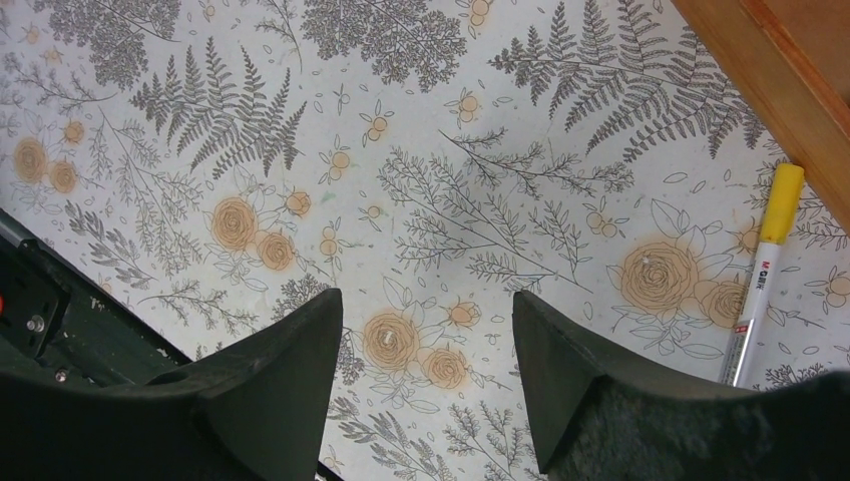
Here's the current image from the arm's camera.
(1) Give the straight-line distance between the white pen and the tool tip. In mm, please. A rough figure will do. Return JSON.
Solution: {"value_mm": 204}
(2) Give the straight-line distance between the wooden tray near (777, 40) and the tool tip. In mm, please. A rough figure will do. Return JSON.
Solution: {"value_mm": 193}
